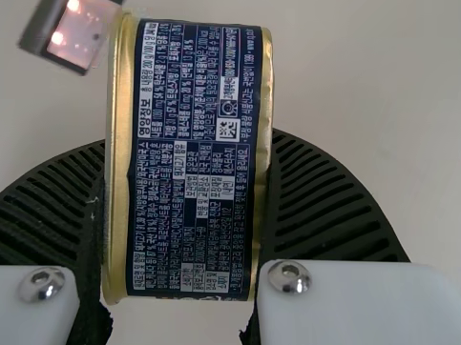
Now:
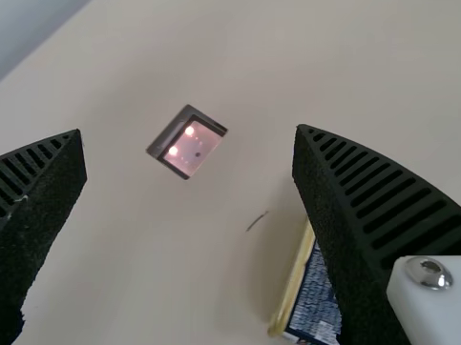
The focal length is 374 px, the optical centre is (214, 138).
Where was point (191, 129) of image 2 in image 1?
[74, 1]
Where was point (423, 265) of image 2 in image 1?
on the gripper
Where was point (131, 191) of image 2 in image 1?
[13, 106]
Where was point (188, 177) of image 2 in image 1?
[86, 71]
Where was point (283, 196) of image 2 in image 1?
hidden
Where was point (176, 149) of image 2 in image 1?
[60, 35]
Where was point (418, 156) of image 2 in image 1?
out of view
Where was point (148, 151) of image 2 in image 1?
[21, 45]
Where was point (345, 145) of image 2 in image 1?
on the gripper
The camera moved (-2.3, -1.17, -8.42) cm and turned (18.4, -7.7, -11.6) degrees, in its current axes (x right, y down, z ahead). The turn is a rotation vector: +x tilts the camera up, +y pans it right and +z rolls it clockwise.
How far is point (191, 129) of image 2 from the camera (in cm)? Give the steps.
In image 1: (74, 1)
Lens distortion: small
With the camera's turn undone = (74, 1) rotated by (-18.4, 7.7, 11.6) degrees = (152, 111)
Parallax in x = 152 − 191 = -39 px
Pixels from centre = 152 − 214 = -62 px
Depth = (focal length × move right − pixels from centre × move ahead) ÷ parallax = (374 × (-2.3) − (-62) × (-8.42)) ÷ (-39) = (-860.2 − 522.04) ÷ (-39) = -1382.24 ÷ (-39) = 35.4 cm
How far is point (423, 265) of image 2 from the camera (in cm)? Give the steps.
In image 1: it moves with the camera, so can't triangulate
Depth by eye ≈ 6.9 cm
